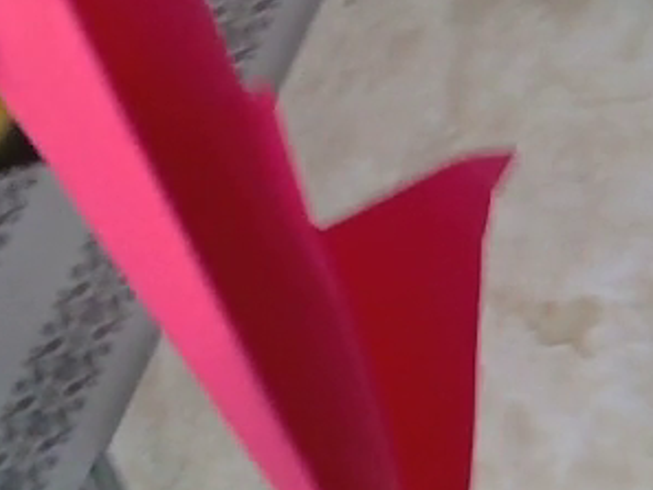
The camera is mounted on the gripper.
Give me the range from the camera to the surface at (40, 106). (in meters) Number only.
0.138
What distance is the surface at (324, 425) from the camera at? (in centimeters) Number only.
12.7
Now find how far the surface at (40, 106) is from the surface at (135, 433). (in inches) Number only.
26.7
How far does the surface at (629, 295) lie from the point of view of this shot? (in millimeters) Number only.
371
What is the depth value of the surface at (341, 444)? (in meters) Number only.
0.127
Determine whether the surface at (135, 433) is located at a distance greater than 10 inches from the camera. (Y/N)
Y.
